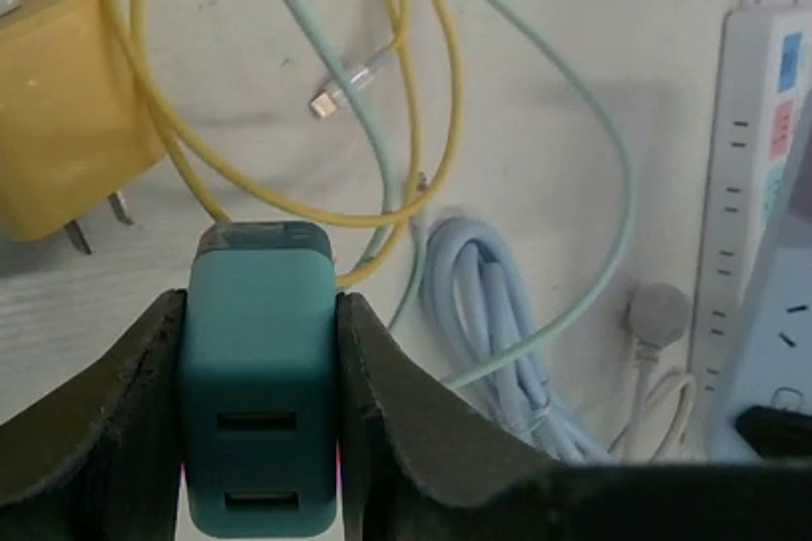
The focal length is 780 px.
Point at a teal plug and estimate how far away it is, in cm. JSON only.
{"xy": [257, 376], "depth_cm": 12.1}
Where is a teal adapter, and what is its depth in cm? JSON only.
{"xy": [257, 426], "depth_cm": 12.5}
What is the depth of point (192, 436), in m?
0.124
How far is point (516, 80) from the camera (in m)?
0.318
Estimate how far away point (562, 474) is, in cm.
3.4
